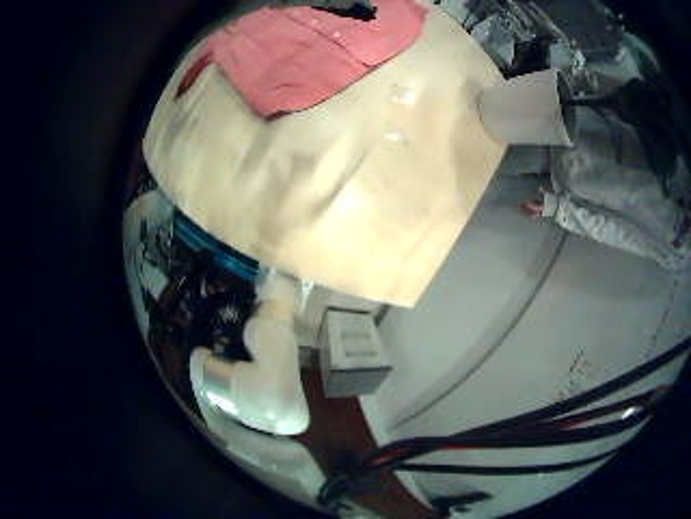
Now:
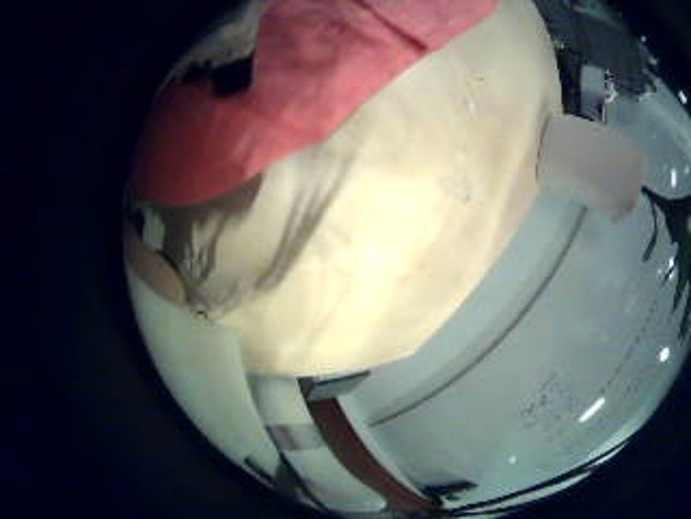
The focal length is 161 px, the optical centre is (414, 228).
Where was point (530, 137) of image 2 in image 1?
[459, 107]
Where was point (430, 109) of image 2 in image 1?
[371, 106]
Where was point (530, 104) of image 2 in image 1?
[449, 87]
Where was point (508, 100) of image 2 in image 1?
[423, 90]
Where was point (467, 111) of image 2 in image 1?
[392, 102]
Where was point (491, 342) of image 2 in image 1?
[508, 324]
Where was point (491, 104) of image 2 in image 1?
[408, 96]
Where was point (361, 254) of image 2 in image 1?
[349, 166]
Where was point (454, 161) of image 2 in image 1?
[390, 124]
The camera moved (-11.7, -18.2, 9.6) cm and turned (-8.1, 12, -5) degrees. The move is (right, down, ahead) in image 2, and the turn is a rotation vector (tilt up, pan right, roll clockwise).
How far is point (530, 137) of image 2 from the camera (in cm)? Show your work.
Same point in image 1: (459, 107)
Lens distortion: too large to triangulate
Depth by eye ≈ 20.2 cm
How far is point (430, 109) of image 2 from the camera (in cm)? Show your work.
Same point in image 1: (371, 106)
Lens distortion: too large to triangulate
Depth by eye ≈ 10.0 cm
